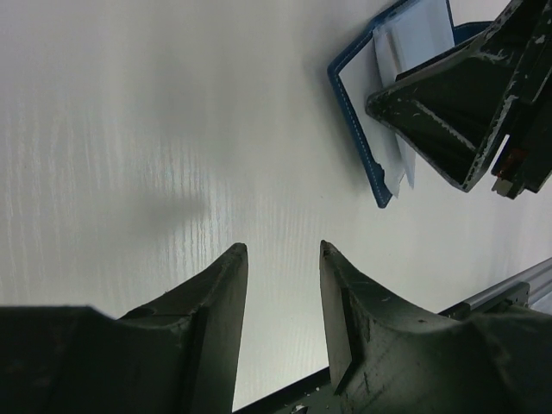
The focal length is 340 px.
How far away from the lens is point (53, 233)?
5.57 inches

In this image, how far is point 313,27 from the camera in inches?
7.99

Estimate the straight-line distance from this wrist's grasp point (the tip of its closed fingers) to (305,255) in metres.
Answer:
0.085

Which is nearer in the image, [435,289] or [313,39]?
[313,39]

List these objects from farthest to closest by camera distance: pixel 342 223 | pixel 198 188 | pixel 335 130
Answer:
pixel 342 223, pixel 335 130, pixel 198 188

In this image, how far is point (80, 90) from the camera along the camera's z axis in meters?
0.139

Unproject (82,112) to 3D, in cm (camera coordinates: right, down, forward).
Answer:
(-8.3, -4.0, 14.0)

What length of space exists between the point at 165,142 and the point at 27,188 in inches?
2.33

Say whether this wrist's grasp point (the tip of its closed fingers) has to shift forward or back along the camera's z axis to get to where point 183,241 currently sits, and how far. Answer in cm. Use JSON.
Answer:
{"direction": "forward", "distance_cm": 2.8}

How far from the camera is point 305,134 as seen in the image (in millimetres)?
213

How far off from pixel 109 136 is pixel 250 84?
0.257 feet

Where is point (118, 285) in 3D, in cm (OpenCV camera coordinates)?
(-7.8, 3.8, 16.1)

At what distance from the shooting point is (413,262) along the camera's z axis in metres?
0.317

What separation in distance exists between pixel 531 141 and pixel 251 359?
194 millimetres

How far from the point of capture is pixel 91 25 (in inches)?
5.40

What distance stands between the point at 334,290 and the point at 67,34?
0.142m

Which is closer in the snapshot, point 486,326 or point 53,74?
point 486,326

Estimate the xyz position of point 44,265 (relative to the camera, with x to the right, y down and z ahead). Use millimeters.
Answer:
(-100, 24, 141)

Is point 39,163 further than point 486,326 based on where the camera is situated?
Yes

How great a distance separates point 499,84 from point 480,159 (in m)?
0.033

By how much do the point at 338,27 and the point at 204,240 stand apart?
0.518ft

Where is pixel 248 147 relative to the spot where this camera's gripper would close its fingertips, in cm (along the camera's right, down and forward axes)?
(-1.9, -5.3, 4.1)

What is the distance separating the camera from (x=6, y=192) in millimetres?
130

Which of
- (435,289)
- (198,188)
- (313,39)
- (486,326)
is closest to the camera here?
(486,326)

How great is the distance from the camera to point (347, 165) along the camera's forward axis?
24.0cm

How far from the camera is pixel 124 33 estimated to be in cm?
14.5

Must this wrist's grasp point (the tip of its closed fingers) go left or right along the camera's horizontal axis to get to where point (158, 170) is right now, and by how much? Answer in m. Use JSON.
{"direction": "left", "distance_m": 0.060}
